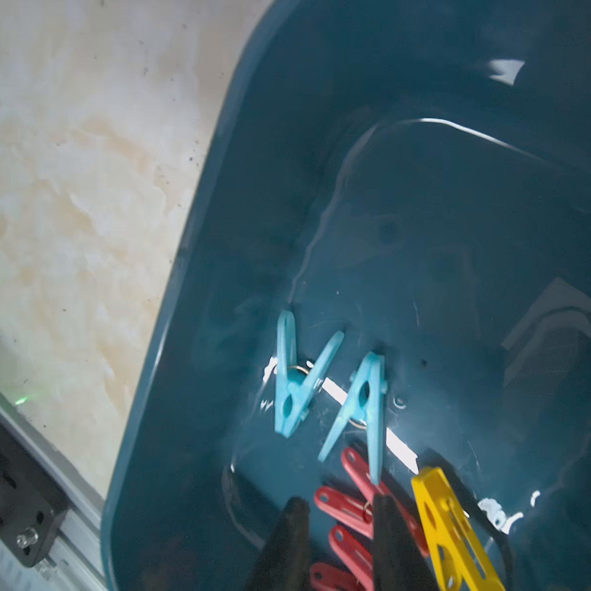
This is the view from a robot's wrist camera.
Input: Report the distance the light blue clothespin seen at 360,409 lies ahead of the fingertips along the gripper's heading. Report lengths in m. A rough figure will do.
Output: 0.05m in the pointing direction.
Input: Is the gripper pointing at the light blue clothespin seen at 360,409 tightly enough, meaning within 0.042m? Write 1 for yes and 0 for no.
Output: 1
